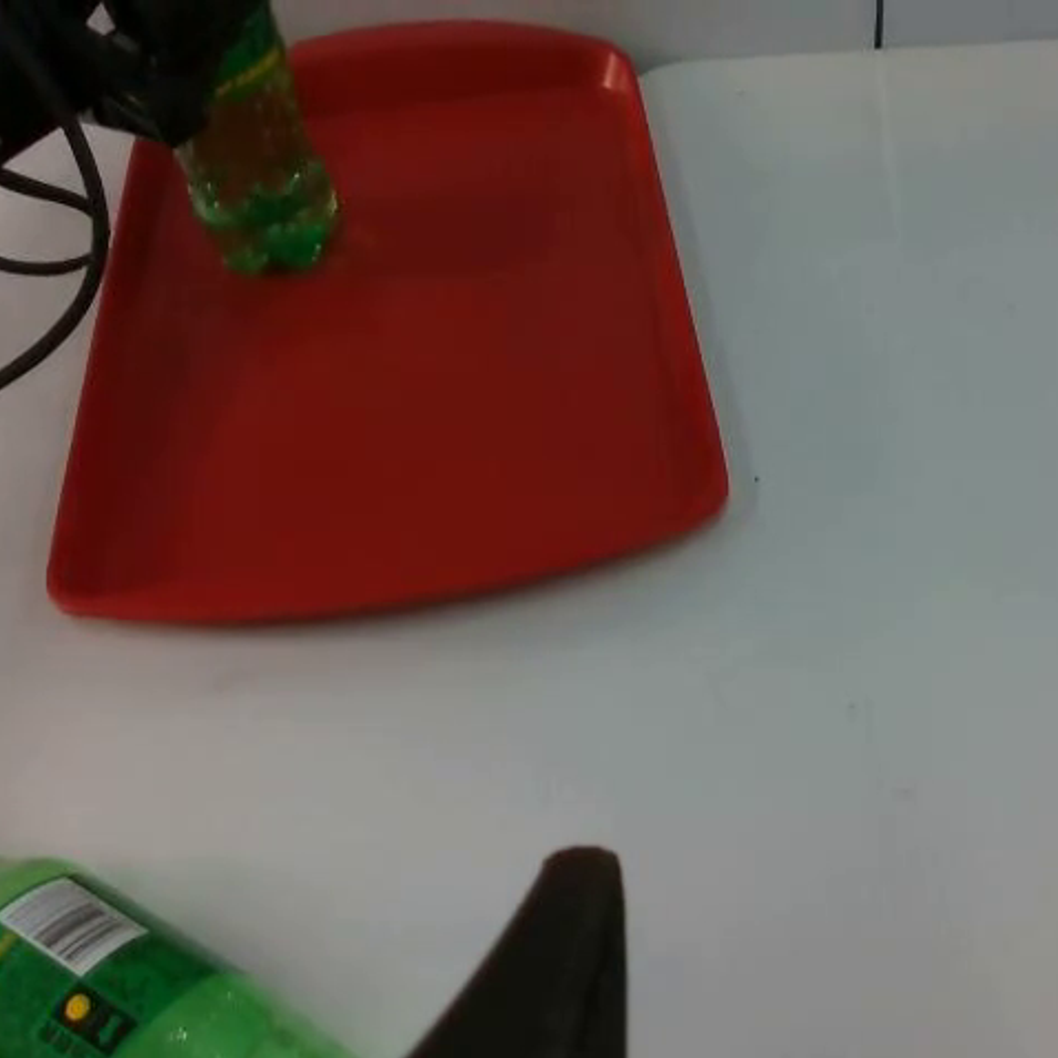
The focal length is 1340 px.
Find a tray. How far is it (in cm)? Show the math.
Pixel: (419, 399)
Opposite edges: (84, 376), (677, 262)
Size in the image = sqrt((677 - 84)^2 + (376 - 262)^2) = 604 px
Physical size: about 25.7 cm
Distance from the camera = focal length * physical size / size in the image = 1340 * 25.7 / 604 = 57.0 cm
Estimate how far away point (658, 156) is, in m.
0.673
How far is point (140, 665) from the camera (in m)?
0.490
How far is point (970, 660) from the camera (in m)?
0.465
